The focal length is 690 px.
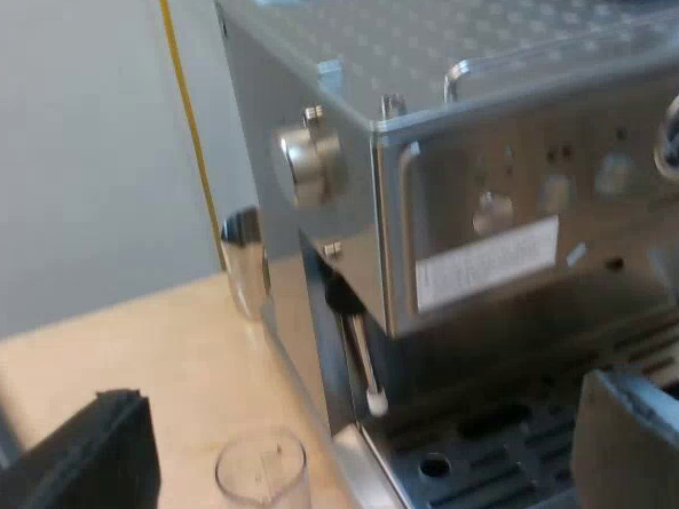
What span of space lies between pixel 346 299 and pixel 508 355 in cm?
16.6

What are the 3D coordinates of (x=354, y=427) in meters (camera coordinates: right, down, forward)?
(0.010, 0.121, 0.480)

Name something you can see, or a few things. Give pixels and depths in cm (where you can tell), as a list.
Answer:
- drip tray (487,482): 43.3 cm
- wooden table (143,339): 67.5 cm
- espresso machine (487,212): 28.3 cm
- measuring glass (262,478)
- steam wand (363,362): 44.0 cm

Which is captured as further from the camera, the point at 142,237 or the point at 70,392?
the point at 142,237

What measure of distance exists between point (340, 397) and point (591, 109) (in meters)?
0.26

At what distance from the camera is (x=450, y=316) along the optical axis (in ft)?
1.00

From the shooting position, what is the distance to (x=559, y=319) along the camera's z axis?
1.682ft

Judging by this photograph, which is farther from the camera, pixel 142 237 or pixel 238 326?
pixel 142 237

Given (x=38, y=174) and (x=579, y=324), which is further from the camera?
(x=38, y=174)

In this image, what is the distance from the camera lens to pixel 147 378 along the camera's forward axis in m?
0.63

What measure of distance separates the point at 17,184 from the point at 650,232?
33.68 inches

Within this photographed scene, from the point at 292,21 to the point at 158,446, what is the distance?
0.36 m

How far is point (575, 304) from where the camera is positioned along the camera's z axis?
0.51 meters

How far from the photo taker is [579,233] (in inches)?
12.25

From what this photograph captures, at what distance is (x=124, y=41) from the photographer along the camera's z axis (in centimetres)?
94.0

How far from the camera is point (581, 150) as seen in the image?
11.26 inches

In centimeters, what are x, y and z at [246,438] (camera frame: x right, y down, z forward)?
(-5.5, 10.9, 40.9)

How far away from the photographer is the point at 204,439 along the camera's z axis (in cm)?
56.0
